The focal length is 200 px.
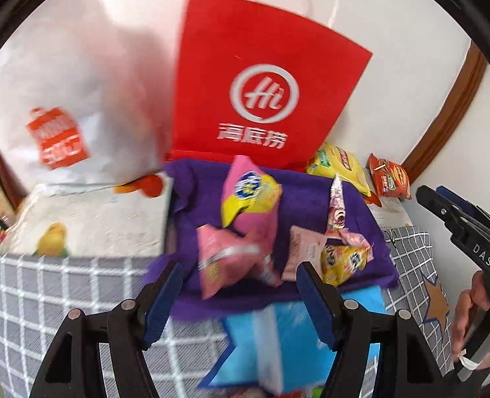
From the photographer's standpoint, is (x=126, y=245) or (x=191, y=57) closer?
(x=191, y=57)

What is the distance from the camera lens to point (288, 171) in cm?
32.4

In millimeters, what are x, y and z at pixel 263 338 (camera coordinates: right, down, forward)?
(19, 134, 159)

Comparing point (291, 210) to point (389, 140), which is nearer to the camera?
point (291, 210)

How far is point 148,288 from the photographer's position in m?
0.08

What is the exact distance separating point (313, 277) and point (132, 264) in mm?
191

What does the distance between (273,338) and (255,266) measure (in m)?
0.07

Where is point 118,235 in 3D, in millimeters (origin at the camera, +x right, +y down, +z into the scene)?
(-161, 45, 215)

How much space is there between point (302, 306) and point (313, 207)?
0.20 metres

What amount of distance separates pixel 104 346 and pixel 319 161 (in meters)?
0.43

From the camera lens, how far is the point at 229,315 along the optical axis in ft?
0.57

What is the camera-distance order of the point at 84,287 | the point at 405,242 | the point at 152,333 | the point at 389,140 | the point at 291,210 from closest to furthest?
1. the point at 152,333
2. the point at 84,287
3. the point at 291,210
4. the point at 405,242
5. the point at 389,140

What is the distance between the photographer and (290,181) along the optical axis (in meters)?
0.33

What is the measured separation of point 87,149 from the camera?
184 millimetres

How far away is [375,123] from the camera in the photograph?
0.40 meters

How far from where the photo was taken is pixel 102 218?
223mm

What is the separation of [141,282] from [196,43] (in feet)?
0.86

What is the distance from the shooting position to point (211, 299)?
0.539 ft

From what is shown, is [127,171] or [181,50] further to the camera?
[127,171]

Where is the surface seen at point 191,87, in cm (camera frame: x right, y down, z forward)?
(-6.2, -13.4, 20.7)

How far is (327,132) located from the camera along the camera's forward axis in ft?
0.90

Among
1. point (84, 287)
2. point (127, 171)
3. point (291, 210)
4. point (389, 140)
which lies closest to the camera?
point (84, 287)

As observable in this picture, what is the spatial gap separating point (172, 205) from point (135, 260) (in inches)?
3.16
